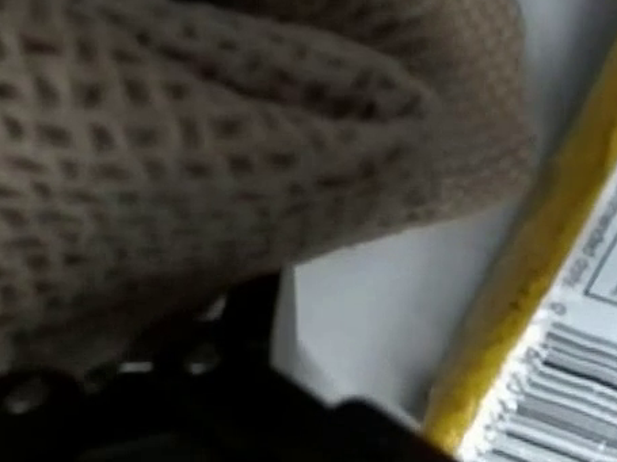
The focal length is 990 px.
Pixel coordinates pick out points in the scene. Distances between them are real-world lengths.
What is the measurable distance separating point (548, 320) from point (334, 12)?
5.9cm

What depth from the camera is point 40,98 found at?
0.106 m

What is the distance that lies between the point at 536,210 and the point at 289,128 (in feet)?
0.182

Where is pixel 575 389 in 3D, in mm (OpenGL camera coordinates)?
(43, -25, -157)

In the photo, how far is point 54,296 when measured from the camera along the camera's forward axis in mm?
121

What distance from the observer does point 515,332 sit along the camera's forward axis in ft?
0.503

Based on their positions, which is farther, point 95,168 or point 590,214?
point 590,214

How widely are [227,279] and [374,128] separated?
0.090 ft

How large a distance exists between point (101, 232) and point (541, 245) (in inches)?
2.71

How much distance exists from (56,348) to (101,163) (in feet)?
0.091

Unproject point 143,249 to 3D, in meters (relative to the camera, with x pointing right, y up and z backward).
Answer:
(-0.020, -0.002, -0.120)

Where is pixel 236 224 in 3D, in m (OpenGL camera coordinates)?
(-0.009, 0.001, -0.123)

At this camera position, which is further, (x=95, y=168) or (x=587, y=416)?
(x=587, y=416)

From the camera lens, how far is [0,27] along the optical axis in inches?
4.09

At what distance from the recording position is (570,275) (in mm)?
148

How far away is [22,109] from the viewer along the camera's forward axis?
106mm

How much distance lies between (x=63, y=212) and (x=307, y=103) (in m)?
0.032

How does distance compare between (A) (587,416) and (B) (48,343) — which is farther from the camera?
(A) (587,416)

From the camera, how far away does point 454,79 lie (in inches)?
5.43

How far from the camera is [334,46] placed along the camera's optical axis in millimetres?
123

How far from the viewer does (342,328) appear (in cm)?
18.4
